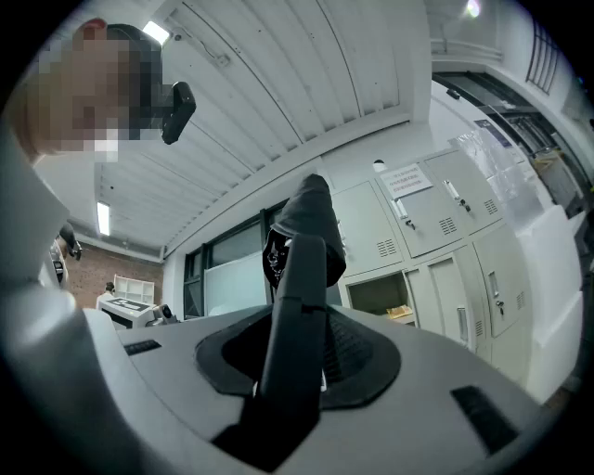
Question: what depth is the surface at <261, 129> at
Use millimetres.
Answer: around 1228 mm

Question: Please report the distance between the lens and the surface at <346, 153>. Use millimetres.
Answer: around 1300 mm

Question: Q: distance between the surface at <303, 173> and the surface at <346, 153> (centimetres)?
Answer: around 52.4 cm

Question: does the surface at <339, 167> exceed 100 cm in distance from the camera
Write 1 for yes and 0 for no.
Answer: 1

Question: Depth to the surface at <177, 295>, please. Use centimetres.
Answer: around 245.9 cm

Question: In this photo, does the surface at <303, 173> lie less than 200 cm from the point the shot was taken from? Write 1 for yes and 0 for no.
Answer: 1

